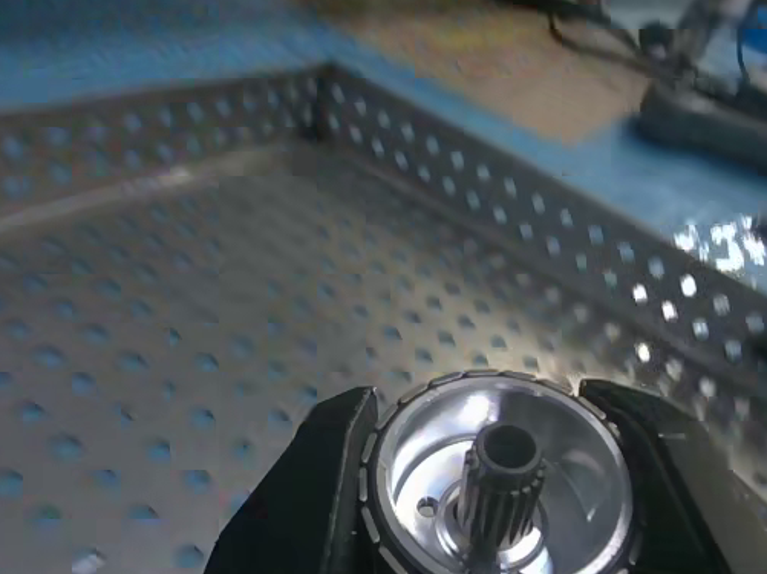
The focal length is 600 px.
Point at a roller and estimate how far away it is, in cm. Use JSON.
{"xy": [498, 515], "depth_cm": 7.8}
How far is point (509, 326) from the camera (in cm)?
23.3
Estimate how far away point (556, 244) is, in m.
0.277
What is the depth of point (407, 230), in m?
0.268
